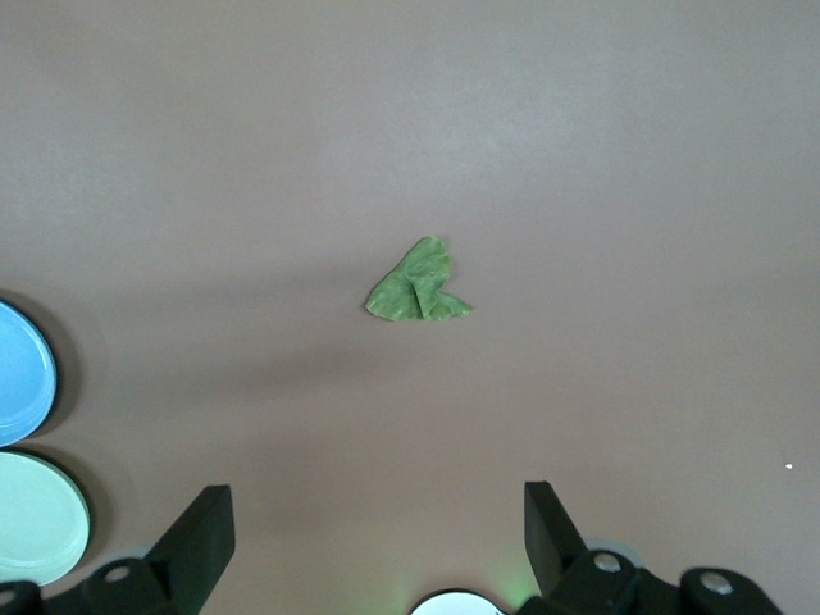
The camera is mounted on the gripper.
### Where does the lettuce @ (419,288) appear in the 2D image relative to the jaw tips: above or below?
above

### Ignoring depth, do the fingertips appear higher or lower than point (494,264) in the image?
lower

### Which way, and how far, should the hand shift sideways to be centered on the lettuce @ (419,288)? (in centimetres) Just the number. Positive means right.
2

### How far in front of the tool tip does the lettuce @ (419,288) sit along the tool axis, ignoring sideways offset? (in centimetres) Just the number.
43

